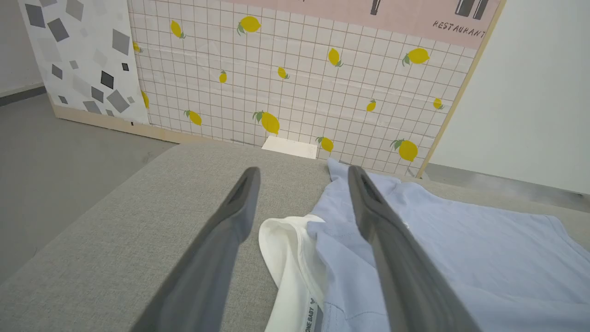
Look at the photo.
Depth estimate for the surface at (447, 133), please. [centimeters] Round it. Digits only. 107
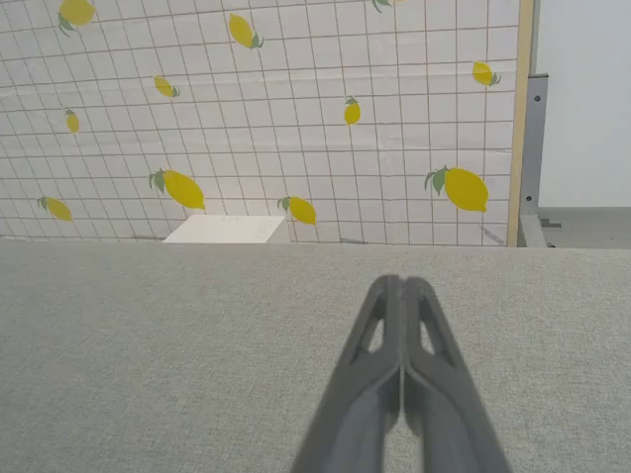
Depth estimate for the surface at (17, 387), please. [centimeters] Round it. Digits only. 34
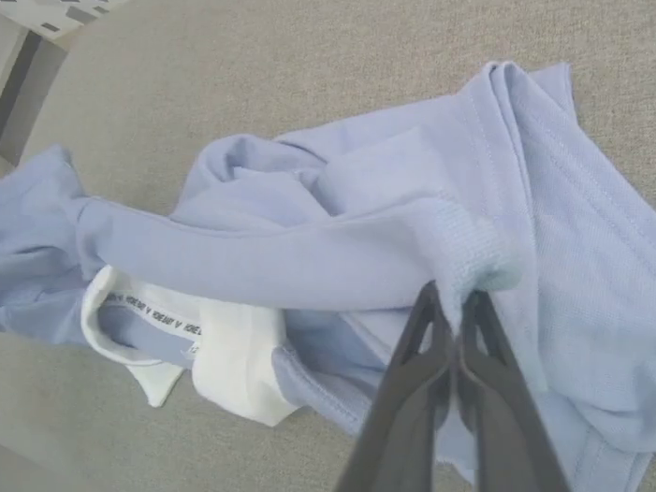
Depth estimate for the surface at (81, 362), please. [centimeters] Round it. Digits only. 39
